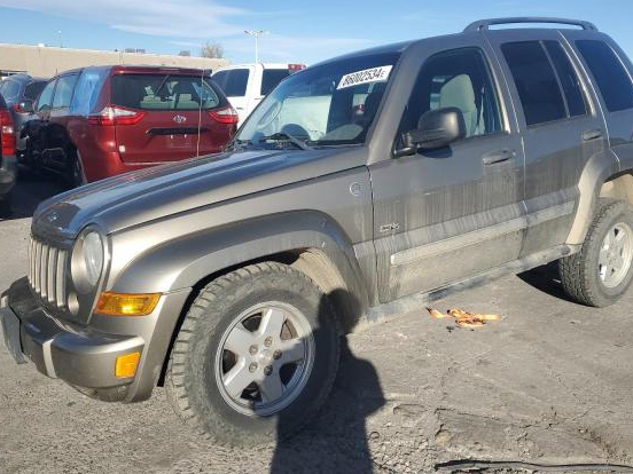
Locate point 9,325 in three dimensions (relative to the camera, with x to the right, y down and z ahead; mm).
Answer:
(-1493, 433, 2952)

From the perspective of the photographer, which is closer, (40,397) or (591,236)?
(40,397)

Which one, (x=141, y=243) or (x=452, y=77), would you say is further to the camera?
(x=452, y=77)

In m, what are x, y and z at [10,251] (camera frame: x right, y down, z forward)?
(-3.25, 0.15, 6.45)

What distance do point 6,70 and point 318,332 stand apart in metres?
49.0

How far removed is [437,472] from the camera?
8.71ft

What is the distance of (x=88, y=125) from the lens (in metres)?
7.58

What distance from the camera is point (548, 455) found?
275cm

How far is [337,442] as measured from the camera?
2.91 m

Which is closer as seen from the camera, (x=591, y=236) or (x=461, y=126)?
(x=461, y=126)

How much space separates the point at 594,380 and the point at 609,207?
4.87ft

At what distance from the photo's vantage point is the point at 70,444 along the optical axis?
2.93 metres

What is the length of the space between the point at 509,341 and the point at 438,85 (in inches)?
69.4

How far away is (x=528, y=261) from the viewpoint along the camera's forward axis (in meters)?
3.99

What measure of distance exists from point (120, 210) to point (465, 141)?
2.02 metres

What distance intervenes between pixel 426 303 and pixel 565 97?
1892 mm

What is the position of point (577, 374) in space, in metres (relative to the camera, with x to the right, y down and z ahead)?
(1.53, 0.81, 3.54)

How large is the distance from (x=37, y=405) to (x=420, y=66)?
9.38ft

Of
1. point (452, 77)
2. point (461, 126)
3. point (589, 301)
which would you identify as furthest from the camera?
point (589, 301)

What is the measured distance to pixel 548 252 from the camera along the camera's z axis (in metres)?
4.13

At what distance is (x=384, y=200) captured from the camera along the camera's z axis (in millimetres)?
3186

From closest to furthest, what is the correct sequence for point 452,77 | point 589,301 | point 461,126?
point 461,126 < point 452,77 < point 589,301

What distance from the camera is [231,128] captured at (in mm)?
8018
